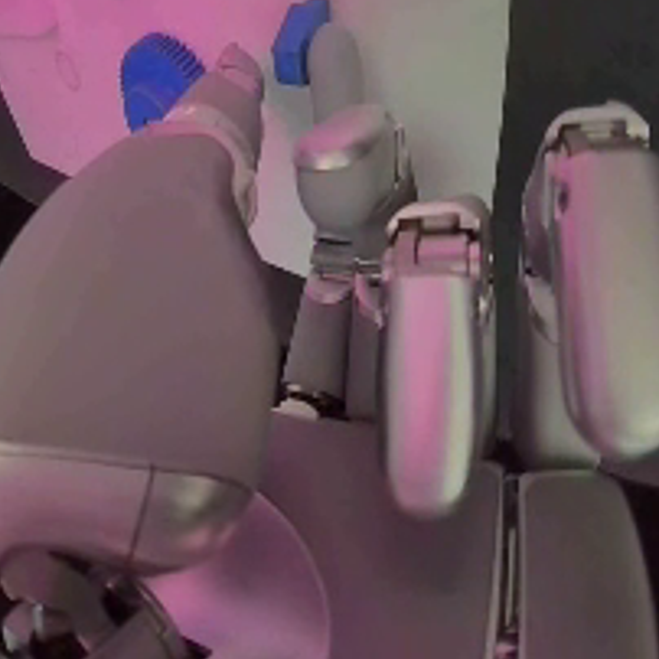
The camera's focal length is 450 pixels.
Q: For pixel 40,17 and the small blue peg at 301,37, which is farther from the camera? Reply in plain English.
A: It would be pixel 40,17.
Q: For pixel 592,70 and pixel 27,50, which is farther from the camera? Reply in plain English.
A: It would be pixel 27,50.
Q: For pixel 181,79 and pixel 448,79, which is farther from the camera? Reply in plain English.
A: It would be pixel 181,79.
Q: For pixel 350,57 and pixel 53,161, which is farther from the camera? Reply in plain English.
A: It would be pixel 53,161.
